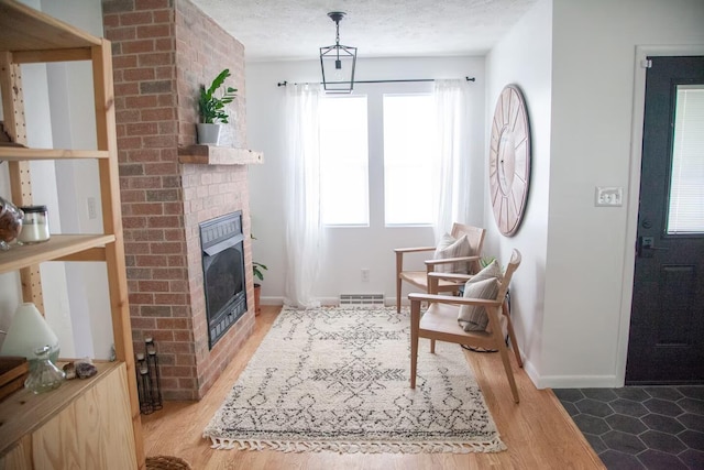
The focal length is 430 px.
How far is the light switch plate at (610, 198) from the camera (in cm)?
258.2
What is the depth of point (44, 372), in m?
1.264
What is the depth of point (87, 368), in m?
1.349
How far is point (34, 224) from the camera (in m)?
1.293
